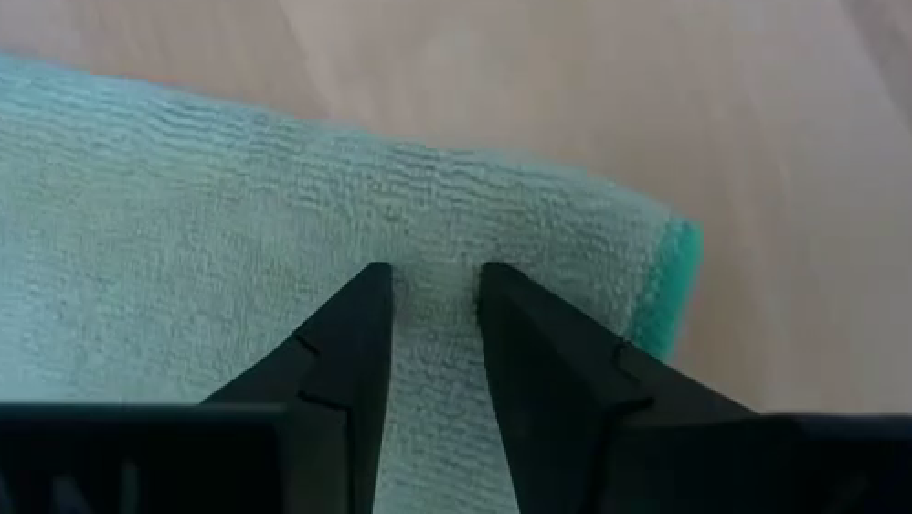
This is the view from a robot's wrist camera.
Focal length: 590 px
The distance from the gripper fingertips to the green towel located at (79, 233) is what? It measures 7.8 centimeters.
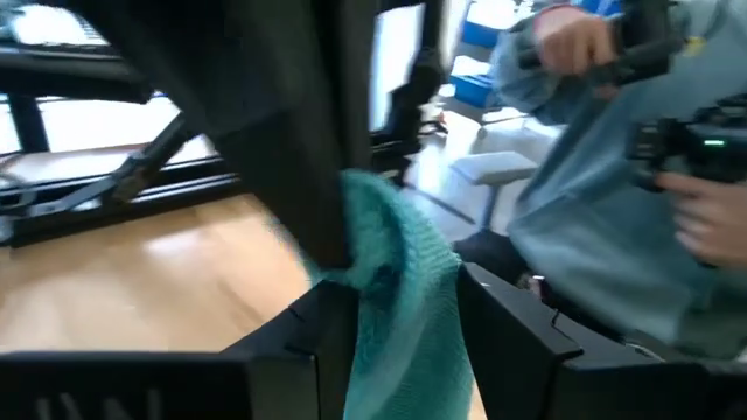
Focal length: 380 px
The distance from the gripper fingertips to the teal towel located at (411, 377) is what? It measures 2.7 centimeters.
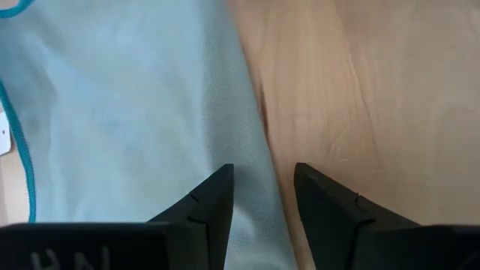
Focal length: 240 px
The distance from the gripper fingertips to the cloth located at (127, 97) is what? It measures 8.9 centimeters.
